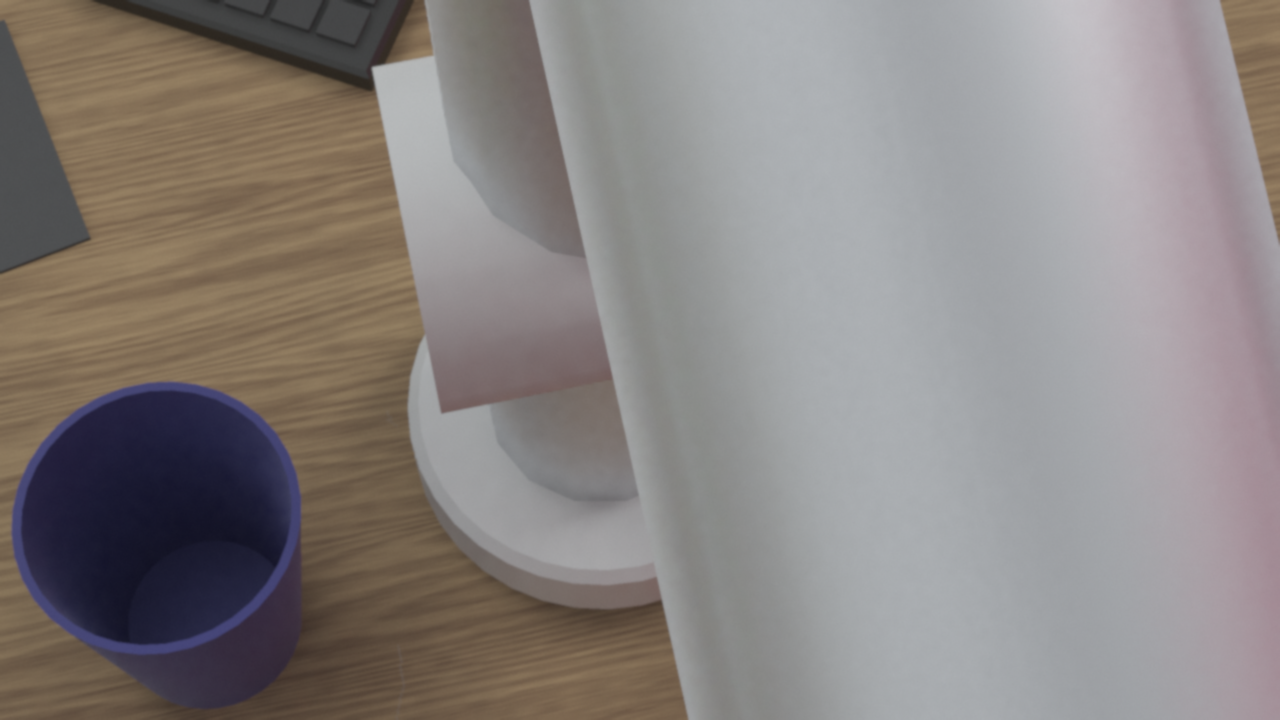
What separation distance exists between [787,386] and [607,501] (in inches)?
24.30

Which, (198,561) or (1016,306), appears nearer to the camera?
(1016,306)

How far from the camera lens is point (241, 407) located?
82.1cm

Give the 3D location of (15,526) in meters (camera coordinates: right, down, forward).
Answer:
(-0.195, 0.052, 0.805)

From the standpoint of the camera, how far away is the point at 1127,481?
268mm

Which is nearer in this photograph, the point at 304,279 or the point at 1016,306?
the point at 1016,306

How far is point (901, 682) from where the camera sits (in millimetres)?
269

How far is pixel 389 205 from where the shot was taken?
97.3 centimetres

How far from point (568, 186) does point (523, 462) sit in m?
0.21

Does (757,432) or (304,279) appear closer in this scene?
(757,432)

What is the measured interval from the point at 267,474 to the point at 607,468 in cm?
11.2

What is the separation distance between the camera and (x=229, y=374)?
0.95 meters

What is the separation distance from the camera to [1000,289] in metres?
0.27

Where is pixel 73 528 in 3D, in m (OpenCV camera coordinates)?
(-0.186, 0.055, 0.849)

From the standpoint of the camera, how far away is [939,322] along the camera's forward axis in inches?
10.55

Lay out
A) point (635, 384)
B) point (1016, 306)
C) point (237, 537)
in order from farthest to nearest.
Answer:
1. point (237, 537)
2. point (635, 384)
3. point (1016, 306)

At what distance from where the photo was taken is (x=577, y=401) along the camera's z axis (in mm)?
805

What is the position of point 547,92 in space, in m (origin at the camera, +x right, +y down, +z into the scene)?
(-0.023, -0.067, 0.648)

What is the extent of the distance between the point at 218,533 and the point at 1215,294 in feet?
2.20

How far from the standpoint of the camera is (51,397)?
0.94 m

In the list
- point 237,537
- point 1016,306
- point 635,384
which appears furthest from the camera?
point 237,537

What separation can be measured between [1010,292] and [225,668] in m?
0.60
